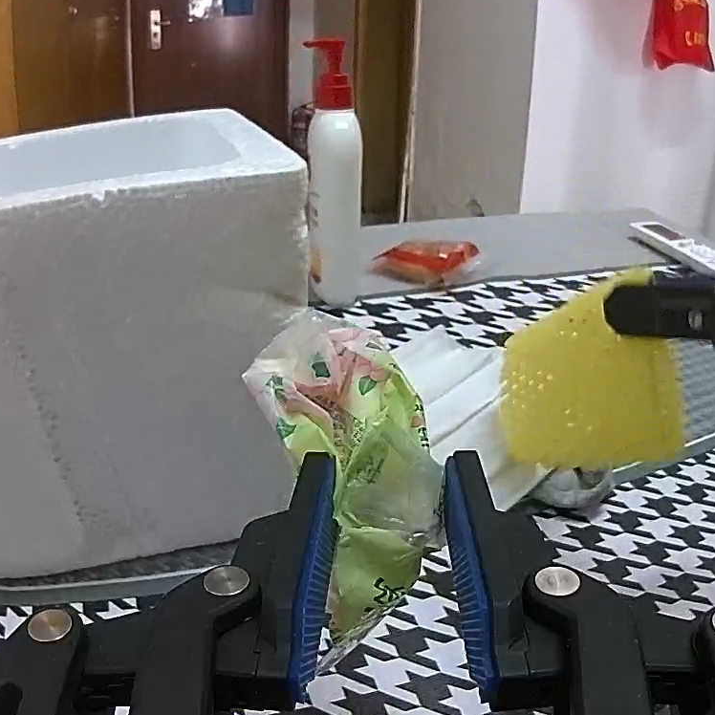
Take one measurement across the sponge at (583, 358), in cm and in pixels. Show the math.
Actual size: about 6.6 cm
Edge pixels: (573, 299), (602, 468)
Size in pixels = sqrt((602 - 573)^2 + (468 - 299)^2) = 171 px
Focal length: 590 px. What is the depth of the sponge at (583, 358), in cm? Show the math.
Distance from the camera = focal length * actual size / size in pixels = 590 * 6.6 / 171 = 22.8 cm
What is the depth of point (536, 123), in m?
1.457
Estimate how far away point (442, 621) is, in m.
0.214
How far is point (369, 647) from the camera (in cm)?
20.2
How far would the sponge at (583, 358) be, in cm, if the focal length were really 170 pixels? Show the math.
Distance from the camera = focal length * actual size / size in pixels = 170 * 6.6 / 171 = 6.6 cm
